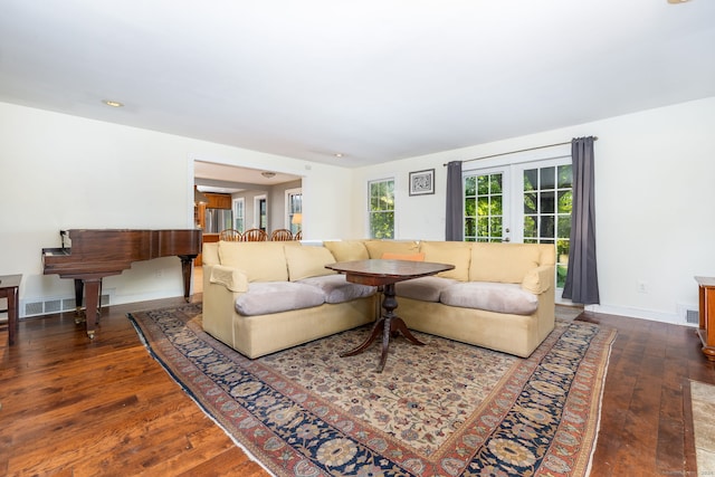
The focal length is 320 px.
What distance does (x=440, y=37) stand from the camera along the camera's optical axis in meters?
2.13

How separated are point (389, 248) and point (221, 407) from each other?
2560 millimetres

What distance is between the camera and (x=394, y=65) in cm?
250

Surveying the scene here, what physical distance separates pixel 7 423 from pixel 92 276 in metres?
1.50

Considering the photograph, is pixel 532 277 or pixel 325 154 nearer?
pixel 532 277

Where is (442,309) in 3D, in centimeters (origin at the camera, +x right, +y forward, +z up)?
(77, 283, -64)

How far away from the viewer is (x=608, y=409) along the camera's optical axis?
1.74 m

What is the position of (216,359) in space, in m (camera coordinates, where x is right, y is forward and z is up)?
(-1.07, 2.40, -0.91)

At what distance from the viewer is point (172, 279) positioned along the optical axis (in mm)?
4566

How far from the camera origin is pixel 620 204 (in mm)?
3697

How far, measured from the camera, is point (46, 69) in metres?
2.60

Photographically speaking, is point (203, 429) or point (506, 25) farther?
point (506, 25)

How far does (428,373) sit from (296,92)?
8.80ft

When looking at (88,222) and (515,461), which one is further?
(88,222)

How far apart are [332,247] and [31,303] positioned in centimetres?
340

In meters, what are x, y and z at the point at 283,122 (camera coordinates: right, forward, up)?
(-0.90, 3.85, 1.41)

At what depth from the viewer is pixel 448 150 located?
17.1ft

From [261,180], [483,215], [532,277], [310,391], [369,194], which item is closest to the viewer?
[310,391]

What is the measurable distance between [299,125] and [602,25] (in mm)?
3011

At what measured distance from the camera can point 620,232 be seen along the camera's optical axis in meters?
3.70

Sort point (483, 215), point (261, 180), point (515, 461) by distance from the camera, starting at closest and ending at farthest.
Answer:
point (515, 461), point (483, 215), point (261, 180)

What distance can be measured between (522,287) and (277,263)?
7.25ft

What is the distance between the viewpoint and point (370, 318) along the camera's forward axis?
3.32 metres
